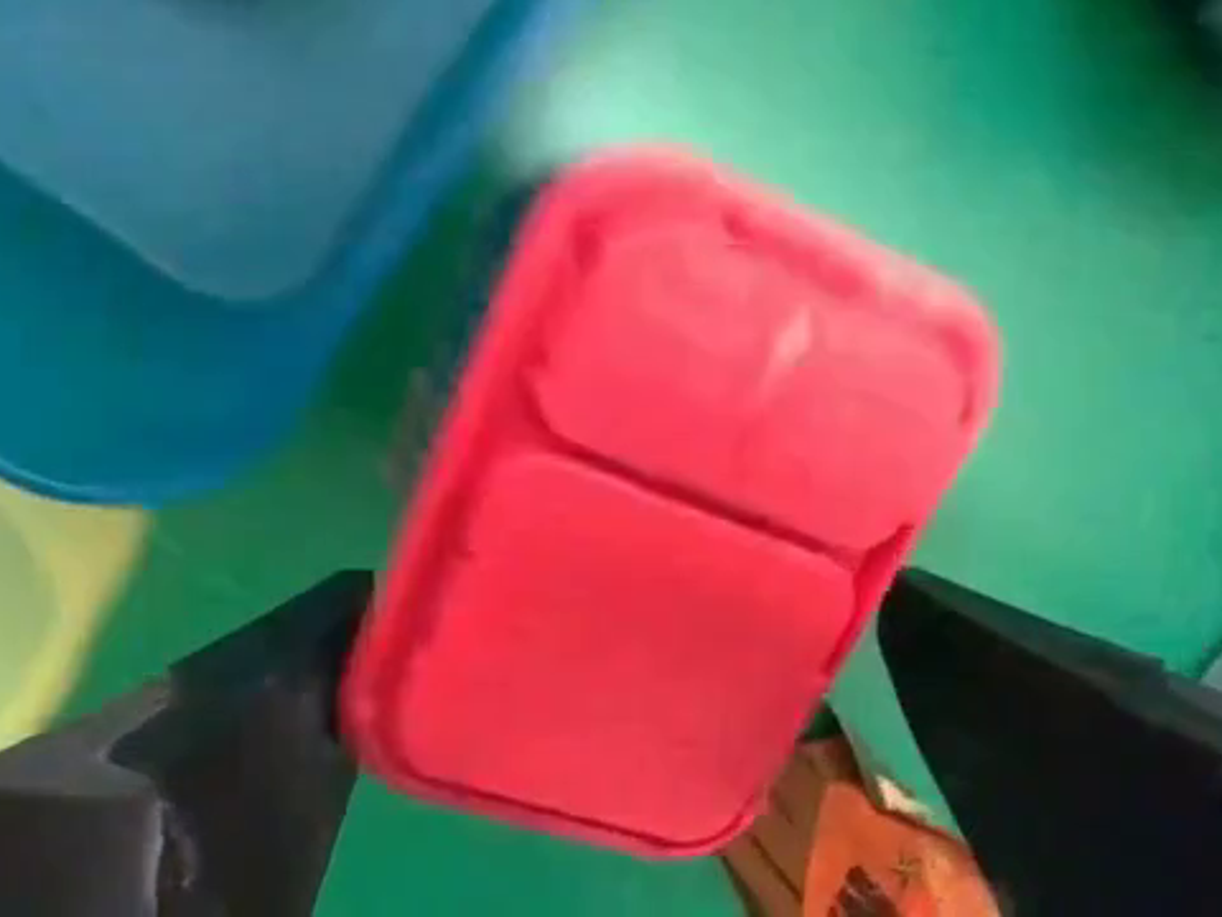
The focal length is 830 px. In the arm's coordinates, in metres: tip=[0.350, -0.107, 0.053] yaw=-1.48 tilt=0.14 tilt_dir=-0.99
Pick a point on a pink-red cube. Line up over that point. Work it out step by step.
Pink-red cube: pixel (665, 497)
Spot straight below the gripper: (644, 604)
Gap right in the picture ≈ -0.006 m, ignoring height (the point only appears right of the landing spot because of the viewpoint)
Gap up in the picture ≈ 0.027 m
Picture right, in the arm's axes = (cos(yaw), sin(yaw)) = (cos(-1.48), sin(-1.48)) = (0.091, -0.996)
Picture up, in the arm's axes = (-sin(yaw), cos(yaw)) = (0.996, 0.091)
Move = gap right × picture right + gap up × picture up = -0.006 × (0.091, -0.996) + 0.027 × (0.996, 0.091) = (0.026, 0.008) m
Goal = tip + move = (0.350, -0.107) + (0.026, 0.008) = (0.376, -0.099) m
Distance to move = √(0.026² + 0.008²) = 0.027 m
Lined up to begin with (within 0.02 m)? 0.027 ≥ 0.02, so no
